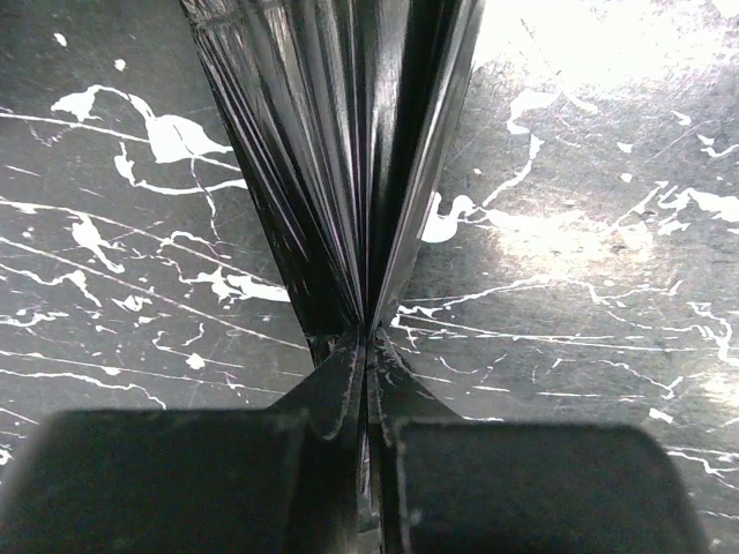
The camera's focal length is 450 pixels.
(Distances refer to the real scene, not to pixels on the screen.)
Q1. Report the point-to-point distance between the spot at (298, 285) and the spot at (252, 480). Tell me briefly.
A1. Close to 10.1 centimetres.

Q2. hey which is further back, the spot at (588, 124) or the spot at (676, 419)
Tell me briefly.
A2. The spot at (676, 419), it's more distant.

Q3. What's the distance to the spot at (252, 480) from the camera position? Tell me briefly.
A3. It's roughly 4.3 centimetres from the lens.

Q4. Distance between the spot at (245, 281) and the spot at (588, 124) please
Tell me briefly.
A4. About 11.1 centimetres, straight-line.

Q5. What's the distance to the spot at (149, 23) from the camera position? Tell me briefly.
A5. Roughly 11.6 centimetres.

Q6. How far back from the lens is the spot at (267, 65)? Tell me briefly.
A6. 11.3 centimetres or so.

Q7. How far does the camera sit from the spot at (245, 281)? Tell me briefly.
A7. 14.8 centimetres or so.

Q8. Where along the depth axis is the spot at (298, 285), counting from the camera? Tell me briefly.
A8. The spot at (298, 285) sits about 14.2 centimetres away.

